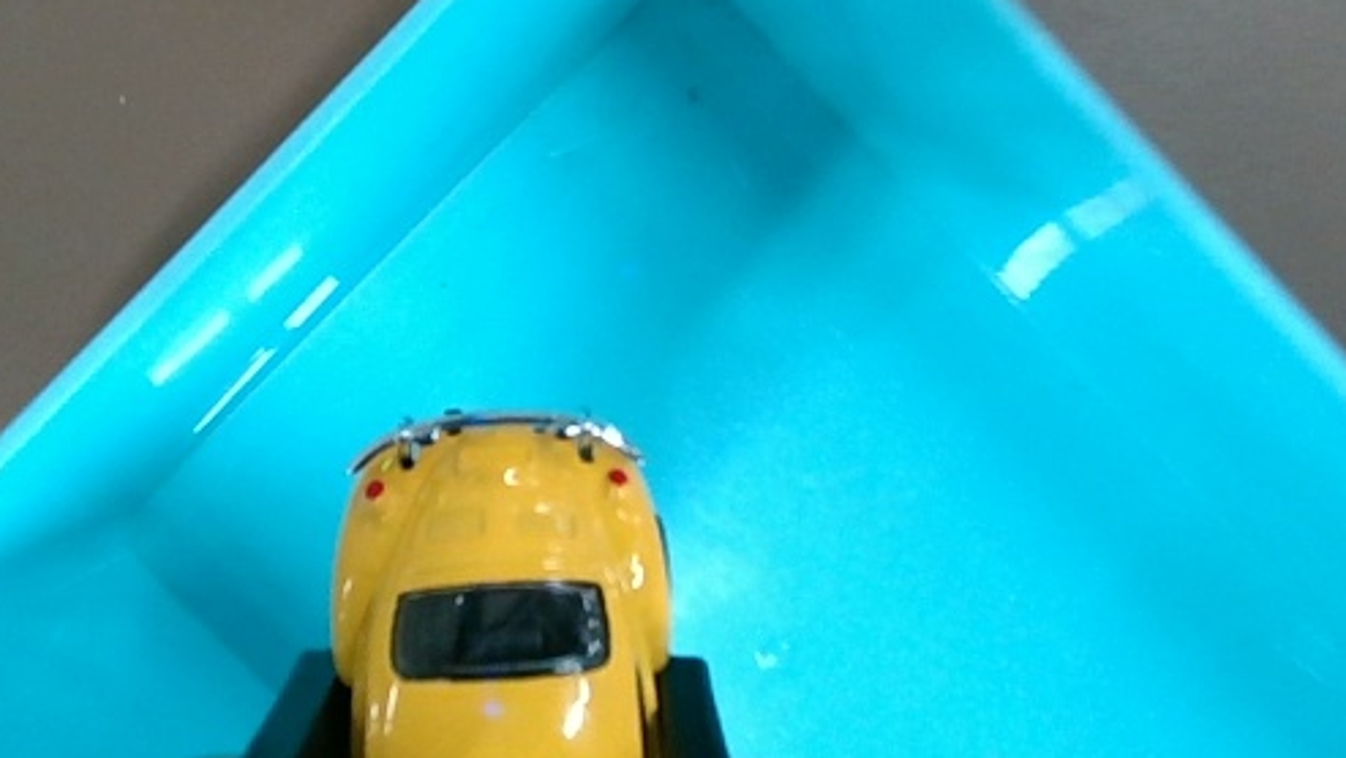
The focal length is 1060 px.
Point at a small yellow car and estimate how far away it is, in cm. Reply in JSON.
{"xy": [502, 571], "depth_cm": 13.6}
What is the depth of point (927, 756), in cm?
28.7
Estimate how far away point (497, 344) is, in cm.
28.4
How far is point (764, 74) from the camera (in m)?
0.274
